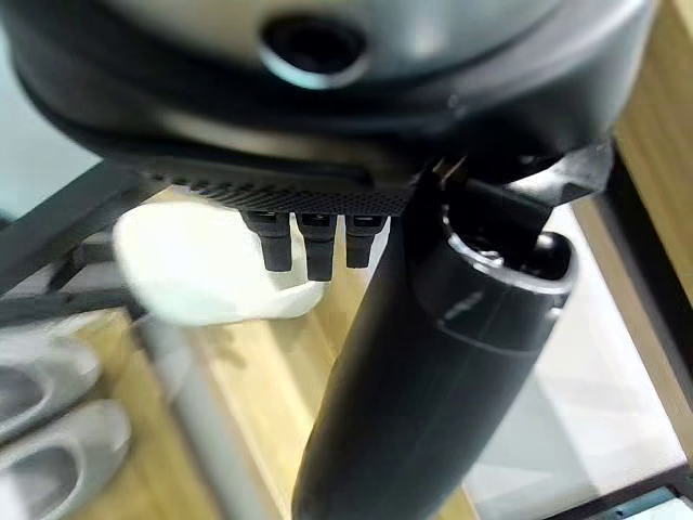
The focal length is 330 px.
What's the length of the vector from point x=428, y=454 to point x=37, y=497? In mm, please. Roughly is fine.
498 mm
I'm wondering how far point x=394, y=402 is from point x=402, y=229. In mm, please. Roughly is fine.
38 mm
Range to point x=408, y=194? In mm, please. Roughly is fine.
68 mm
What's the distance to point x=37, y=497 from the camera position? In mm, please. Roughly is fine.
344 mm
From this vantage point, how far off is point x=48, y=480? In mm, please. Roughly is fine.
357 mm
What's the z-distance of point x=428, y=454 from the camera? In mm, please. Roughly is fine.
76 mm
